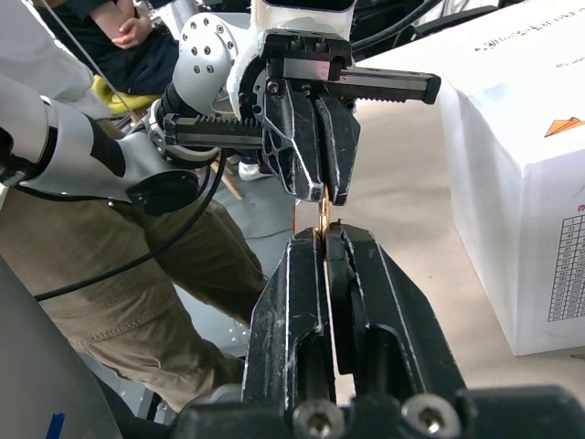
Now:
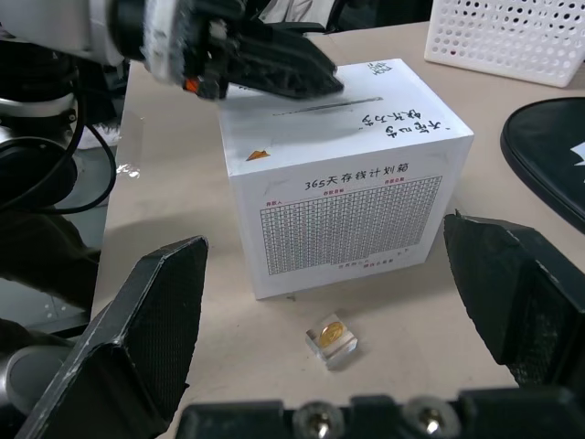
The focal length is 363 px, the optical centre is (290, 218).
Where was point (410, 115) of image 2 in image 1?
out of view
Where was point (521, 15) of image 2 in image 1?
out of view
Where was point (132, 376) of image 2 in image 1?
on the gripper
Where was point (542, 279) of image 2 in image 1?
on the gripper
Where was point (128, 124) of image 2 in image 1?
hidden
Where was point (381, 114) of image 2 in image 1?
out of view
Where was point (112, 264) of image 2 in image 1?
hidden
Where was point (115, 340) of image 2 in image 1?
on the gripper
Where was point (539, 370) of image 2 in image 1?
on the gripper
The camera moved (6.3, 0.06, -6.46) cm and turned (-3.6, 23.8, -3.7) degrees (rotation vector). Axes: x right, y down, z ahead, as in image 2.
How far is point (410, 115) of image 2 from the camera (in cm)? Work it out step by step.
In image 1: out of view, so can't triangulate
Depth by eye: about 25.6 cm
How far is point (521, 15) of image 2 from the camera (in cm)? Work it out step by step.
In image 1: out of view, so can't triangulate
Depth by eye: about 49.1 cm
